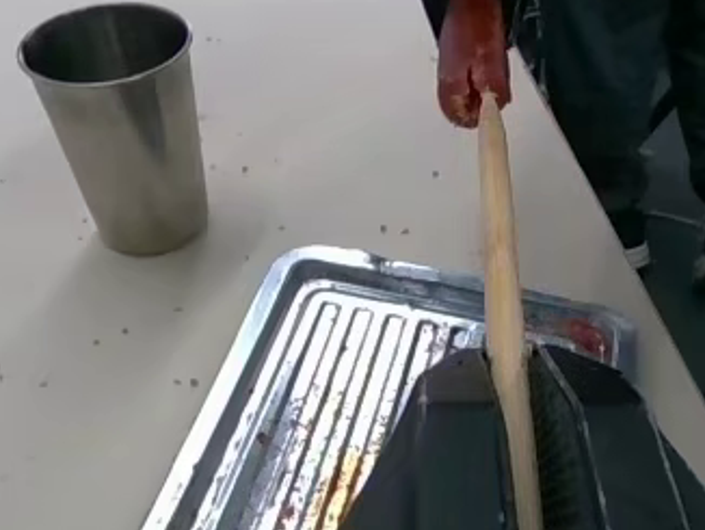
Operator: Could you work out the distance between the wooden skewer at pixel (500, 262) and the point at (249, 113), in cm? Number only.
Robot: 33.1
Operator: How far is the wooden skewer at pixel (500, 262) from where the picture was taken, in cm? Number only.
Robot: 11.1
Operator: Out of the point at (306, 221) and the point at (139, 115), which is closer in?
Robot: point at (139, 115)
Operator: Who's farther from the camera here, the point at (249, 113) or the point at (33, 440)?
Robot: point at (249, 113)
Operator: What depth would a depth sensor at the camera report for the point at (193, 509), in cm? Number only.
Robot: 25.0
